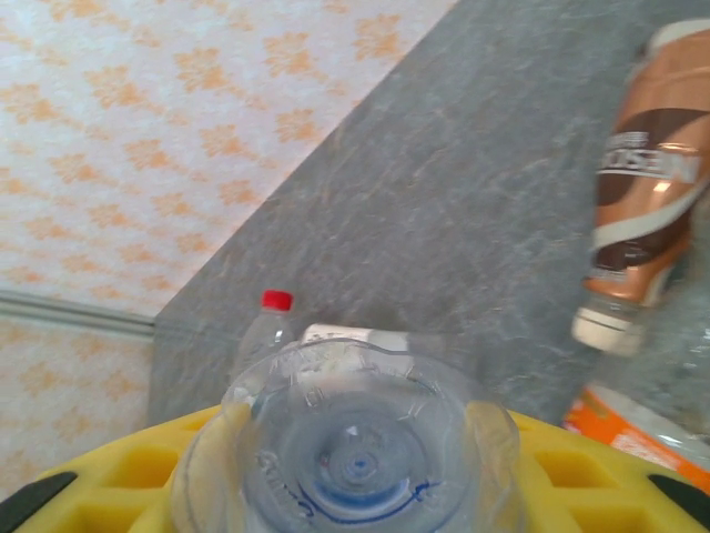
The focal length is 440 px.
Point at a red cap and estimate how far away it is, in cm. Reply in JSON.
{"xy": [280, 300], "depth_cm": 44.8}
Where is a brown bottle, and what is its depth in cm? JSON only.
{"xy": [655, 172], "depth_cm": 20.3}
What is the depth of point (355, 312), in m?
0.416
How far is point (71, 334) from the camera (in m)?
0.786
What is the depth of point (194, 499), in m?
0.061
